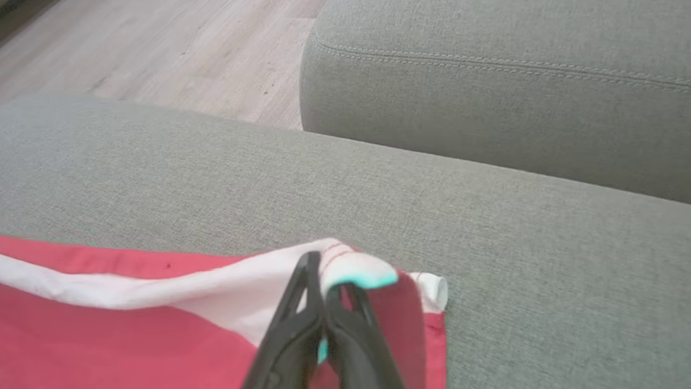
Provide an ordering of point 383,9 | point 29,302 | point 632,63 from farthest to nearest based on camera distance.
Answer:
point 383,9 > point 632,63 > point 29,302

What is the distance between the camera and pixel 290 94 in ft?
3.211

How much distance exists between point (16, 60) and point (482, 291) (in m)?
1.995

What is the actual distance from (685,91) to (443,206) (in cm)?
25.0

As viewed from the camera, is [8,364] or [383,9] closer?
[8,364]

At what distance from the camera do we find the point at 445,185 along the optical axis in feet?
0.816

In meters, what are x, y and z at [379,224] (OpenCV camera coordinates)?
(0.020, 0.018, 0.227)

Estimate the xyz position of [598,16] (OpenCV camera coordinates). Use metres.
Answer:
(0.221, -0.155, 0.358)

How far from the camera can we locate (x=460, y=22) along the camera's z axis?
398 millimetres

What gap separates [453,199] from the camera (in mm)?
239

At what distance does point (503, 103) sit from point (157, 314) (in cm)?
35.2

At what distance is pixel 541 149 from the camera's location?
1.277 feet

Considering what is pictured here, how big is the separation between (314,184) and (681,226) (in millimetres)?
208

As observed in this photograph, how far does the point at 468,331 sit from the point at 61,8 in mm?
2251

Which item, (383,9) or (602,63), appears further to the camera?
(383,9)

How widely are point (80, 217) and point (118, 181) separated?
3.9 cm

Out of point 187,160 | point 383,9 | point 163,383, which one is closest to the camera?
point 163,383

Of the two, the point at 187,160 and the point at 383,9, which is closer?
the point at 187,160

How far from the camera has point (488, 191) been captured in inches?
9.48

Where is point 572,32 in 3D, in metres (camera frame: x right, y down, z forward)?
(0.200, -0.142, 0.360)

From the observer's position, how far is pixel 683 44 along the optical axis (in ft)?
1.079

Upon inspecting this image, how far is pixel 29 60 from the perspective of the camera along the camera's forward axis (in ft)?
4.738

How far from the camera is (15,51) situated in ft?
5.030
